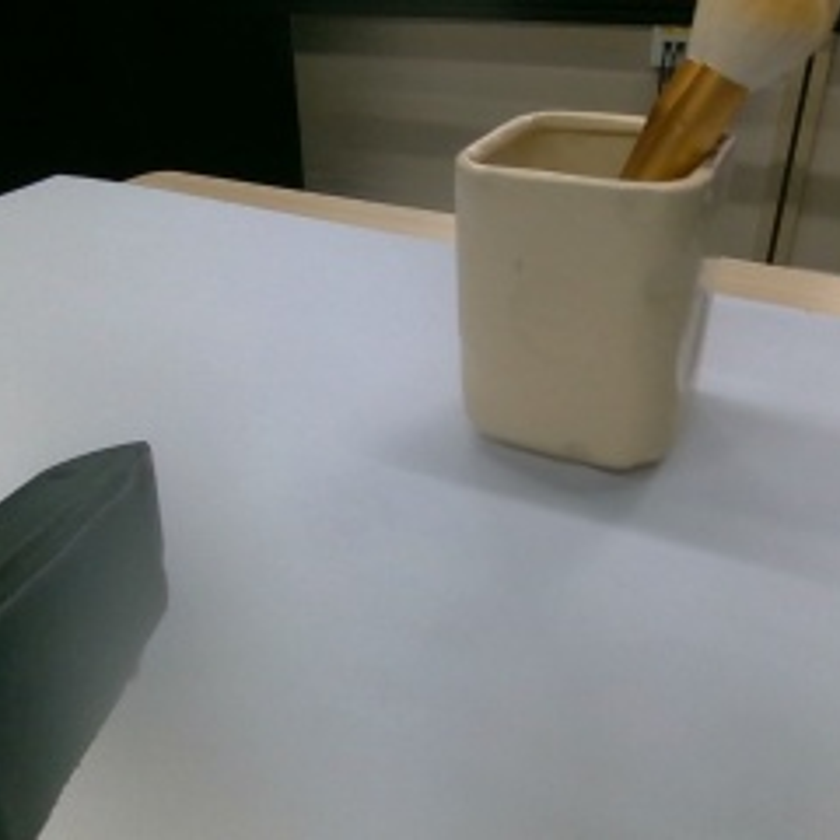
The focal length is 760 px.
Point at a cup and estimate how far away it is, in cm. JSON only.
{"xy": [575, 239], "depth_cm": 23.2}
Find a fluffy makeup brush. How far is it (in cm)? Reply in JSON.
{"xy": [757, 36], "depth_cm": 23.2}
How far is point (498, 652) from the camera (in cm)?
21.7
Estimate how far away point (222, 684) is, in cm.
21.2
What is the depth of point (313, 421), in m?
0.317
